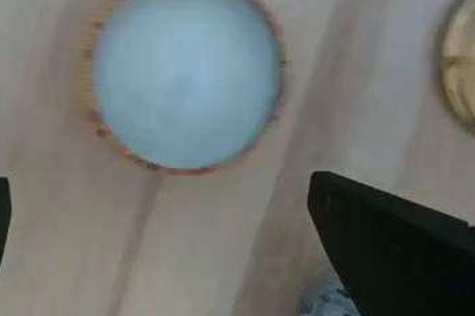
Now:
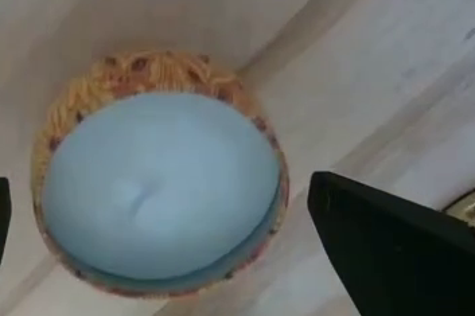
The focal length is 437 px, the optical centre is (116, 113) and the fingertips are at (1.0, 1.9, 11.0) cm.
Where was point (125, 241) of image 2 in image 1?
[178, 139]
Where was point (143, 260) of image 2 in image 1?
[199, 150]
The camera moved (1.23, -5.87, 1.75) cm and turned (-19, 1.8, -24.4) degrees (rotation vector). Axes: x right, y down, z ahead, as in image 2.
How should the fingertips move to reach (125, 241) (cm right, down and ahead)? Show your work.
Same point in image 1: (178, 139)
Lens distortion: small
With the camera's turn undone = (178, 139) rotated by (19, -1.8, 24.4) degrees = (180, 17)
Shift in y = 17 - 241 = -224 px
Pixels from centre = 17 - 113 = -96 px
Depth = (focal length * move down - pixels from centre * move ahead) / shift = (437 * (-5.87) - (-96) * 1.75) / (-224) = (-2565.19 - (-168)) / (-224) = -2397.19 / (-224) = 10.7 cm
Right of the camera = (x - centre x) * depth / focal length = (125 - 116) * 10.7 / 437 = 0.2 cm
Down from the camera = (y - centre y) * depth / focal length = (241 - 113) * 10.7 / 437 = 3.1 cm
From the fingertips = (right, down, depth) - fingertips = (0.2, 3.1, 10.7) - (1.0, 1.9, 11.0) = (-0.8, 1.2, -0.3) cm
Would closing now pinch that exact spot? maybe
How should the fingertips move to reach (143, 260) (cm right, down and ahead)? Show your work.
Same point in image 1: (199, 150)
Lens distortion: small
With the camera's turn undone = (199, 150) rotated by (19, -1.8, 24.4) degrees = (194, 36)
Shift in y = 36 - 260 = -224 px
Pixels from centre = 36 - 113 = -77 px
Depth = (focal length * move down - pixels from centre * move ahead) / shift = (437 * (-5.87) - (-77) * 1.75) / (-224) = (-2565.19 - (-134.75)) / (-224) = -2430.44 / (-224) = 10.9 cm
Right of the camera = (x - centre x) * depth / focal length = (143 - 116) * 10.9 / 437 = 0.7 cm
Down from the camera = (y - centre y) * depth / focal length = (260 - 113) * 10.9 / 437 = 3.7 cm
From the fingertips = (right, down, depth) - fingertips = (0.7, 3.7, 10.9) - (1.0, 1.9, 11.0) = (-0.3, 1.8, -0.1) cm
Would closing now pinch that exact spot? maybe
